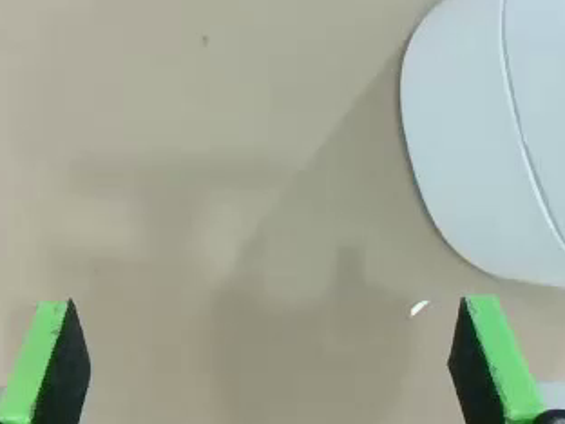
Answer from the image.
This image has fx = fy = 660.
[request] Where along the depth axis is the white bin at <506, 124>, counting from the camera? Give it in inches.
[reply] 7.3
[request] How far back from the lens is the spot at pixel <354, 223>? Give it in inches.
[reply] 10.2
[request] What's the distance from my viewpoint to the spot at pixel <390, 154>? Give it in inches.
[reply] 10.3
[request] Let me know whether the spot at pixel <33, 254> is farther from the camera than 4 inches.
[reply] Yep
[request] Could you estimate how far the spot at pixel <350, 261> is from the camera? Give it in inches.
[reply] 10.2
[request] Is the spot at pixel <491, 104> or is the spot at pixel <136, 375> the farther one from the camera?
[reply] spot at pixel <136, 375>
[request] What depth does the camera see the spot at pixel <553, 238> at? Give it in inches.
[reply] 7.5
